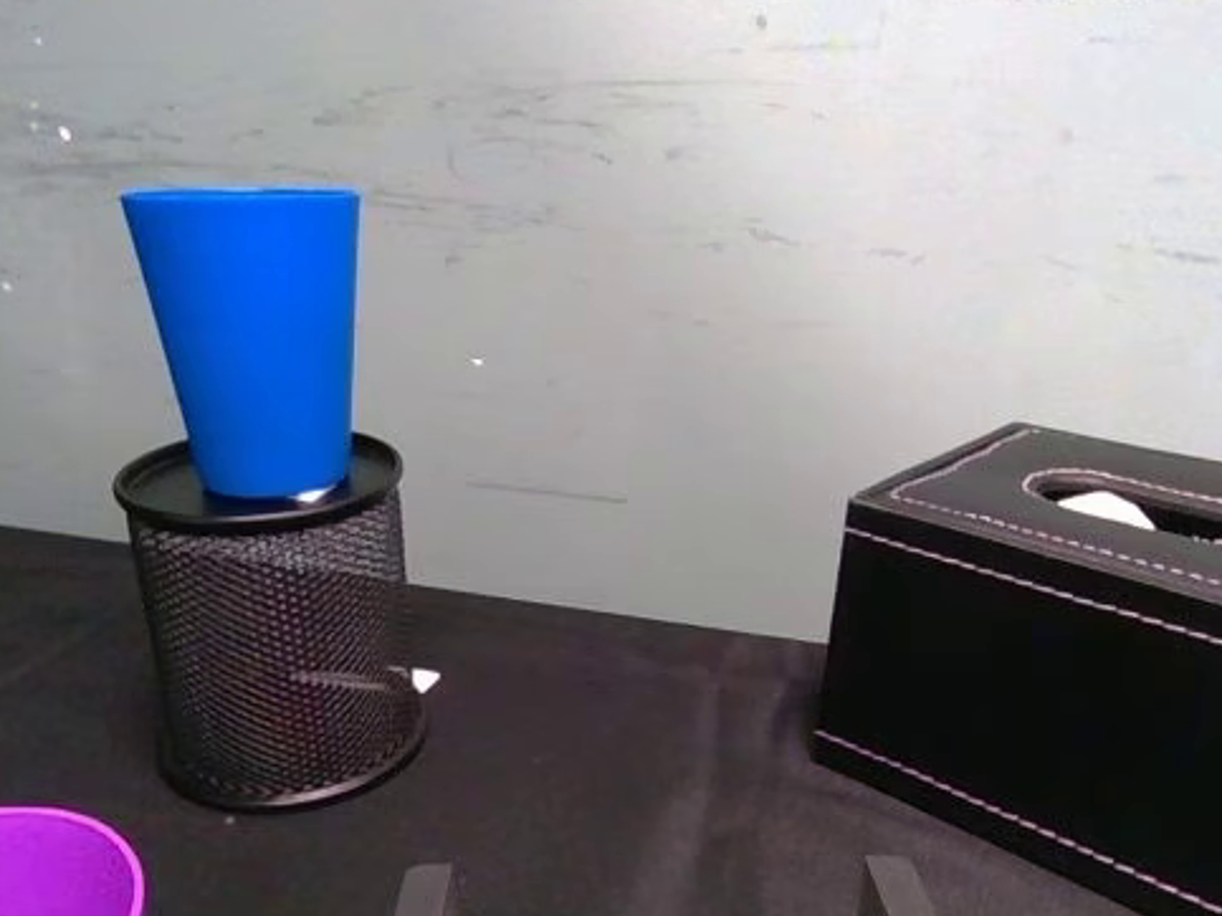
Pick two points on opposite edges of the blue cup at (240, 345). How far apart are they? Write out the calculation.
Real size: about 5.1 cm
Edge pixels: (163, 345), (352, 345)
Size in the image = 352 - 163 = 189 px
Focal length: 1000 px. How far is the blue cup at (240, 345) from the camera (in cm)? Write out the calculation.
Depth = focal length * real size / size in the image = 1000 * 5.1 / 189 = 27.0 cm
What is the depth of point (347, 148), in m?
0.664
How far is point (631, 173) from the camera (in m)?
0.615
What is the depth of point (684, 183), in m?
0.608
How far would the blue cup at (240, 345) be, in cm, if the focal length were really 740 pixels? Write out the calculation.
Depth = focal length * real size / size in the image = 740 * 5.1 / 189 = 20.0 cm
